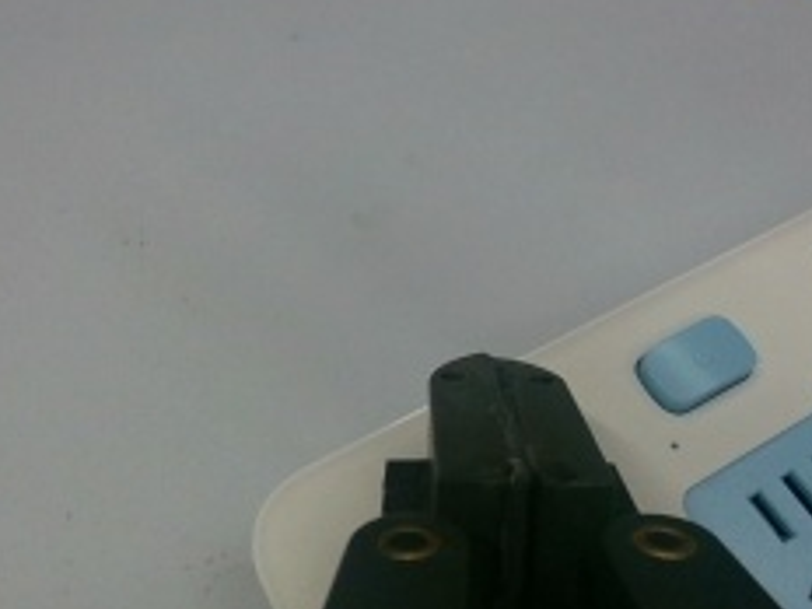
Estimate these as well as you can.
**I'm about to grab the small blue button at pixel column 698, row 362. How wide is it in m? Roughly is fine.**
0.01 meters

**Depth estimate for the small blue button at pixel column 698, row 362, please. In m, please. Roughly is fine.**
0.12 meters

